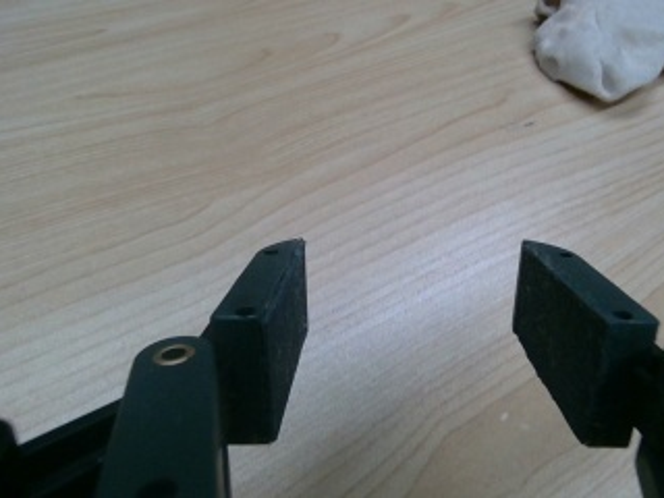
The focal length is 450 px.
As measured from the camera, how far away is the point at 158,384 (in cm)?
6.3

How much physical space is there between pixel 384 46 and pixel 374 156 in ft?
0.299

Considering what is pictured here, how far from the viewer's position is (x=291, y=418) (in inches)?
5.31

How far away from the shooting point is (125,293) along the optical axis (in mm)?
161

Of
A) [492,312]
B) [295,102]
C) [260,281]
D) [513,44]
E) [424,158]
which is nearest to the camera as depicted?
[260,281]

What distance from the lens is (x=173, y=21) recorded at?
0.875ft

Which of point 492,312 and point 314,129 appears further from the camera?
point 314,129

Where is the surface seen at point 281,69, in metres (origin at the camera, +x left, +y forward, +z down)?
(0.026, 0.239, -0.095)

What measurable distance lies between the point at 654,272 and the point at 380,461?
12.6 centimetres

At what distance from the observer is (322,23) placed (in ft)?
0.876

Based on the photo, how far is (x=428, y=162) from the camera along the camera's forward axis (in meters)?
0.197

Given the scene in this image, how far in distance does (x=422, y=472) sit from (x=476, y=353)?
0.041 m

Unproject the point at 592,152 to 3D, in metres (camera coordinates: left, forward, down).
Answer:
(-0.122, 0.201, -0.045)

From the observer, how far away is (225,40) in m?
0.255

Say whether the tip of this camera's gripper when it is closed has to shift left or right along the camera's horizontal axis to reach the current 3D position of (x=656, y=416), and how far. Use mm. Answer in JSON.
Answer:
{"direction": "right", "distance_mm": 28}

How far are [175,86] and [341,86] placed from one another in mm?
83

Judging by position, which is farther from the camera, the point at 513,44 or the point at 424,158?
the point at 513,44

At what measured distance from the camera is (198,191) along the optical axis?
18.9 cm

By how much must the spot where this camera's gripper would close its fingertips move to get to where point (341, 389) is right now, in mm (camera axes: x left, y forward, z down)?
(17, 28, 37)

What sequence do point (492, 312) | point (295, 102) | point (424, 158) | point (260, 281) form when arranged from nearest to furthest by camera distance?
point (260, 281) → point (492, 312) → point (424, 158) → point (295, 102)

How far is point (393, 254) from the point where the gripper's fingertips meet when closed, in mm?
58

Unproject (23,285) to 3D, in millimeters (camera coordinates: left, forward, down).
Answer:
(106, 164, 13)

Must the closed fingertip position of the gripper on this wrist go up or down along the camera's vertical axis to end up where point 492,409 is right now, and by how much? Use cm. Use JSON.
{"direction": "down", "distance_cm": 4.3}

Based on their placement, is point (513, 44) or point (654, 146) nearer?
point (654, 146)

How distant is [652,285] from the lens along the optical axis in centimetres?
15.9

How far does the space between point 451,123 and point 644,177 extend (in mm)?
91

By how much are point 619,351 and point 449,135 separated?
0.158 m
